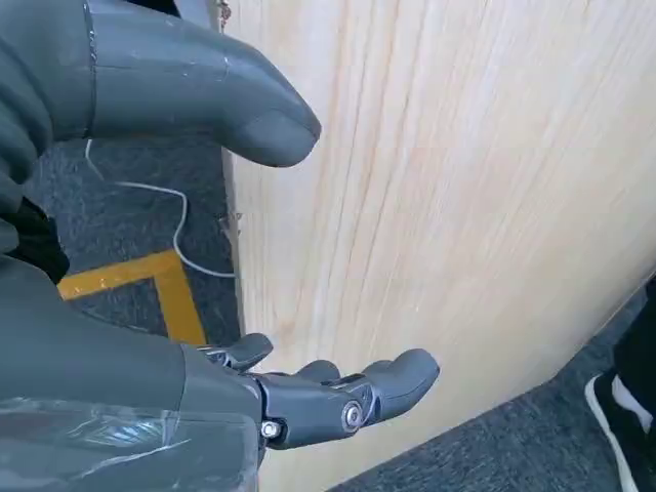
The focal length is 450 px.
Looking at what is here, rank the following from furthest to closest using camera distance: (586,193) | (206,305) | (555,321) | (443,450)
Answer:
(206,305)
(443,450)
(555,321)
(586,193)

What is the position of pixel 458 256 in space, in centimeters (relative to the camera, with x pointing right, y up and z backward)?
(9.8, -0.8, -33.7)

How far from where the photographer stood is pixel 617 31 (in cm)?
24.0

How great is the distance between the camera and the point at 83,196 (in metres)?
1.135

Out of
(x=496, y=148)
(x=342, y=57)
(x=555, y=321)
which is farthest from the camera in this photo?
(x=555, y=321)

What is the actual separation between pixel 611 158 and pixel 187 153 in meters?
1.186

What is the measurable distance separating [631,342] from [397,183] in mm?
608

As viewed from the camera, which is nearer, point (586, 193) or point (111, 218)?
point (586, 193)

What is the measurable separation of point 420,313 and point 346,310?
8.7cm

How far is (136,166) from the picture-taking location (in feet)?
4.069

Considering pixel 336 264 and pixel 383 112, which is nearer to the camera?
pixel 383 112

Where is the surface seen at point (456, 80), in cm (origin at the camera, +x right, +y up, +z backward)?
(6.2, 7.9, -21.3)

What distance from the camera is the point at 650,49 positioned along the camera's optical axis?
263 mm

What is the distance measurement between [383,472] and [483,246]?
519 mm

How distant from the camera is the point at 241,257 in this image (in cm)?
23.4

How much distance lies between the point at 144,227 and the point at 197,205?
0.483ft

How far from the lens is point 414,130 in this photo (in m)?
0.225

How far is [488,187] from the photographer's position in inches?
11.40

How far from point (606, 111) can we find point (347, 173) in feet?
0.616

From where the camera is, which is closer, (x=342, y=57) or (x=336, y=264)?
(x=342, y=57)

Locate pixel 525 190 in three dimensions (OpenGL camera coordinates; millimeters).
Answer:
(138, 39, -313)

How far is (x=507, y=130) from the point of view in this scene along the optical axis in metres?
0.257

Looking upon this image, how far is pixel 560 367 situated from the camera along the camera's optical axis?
79.3 cm
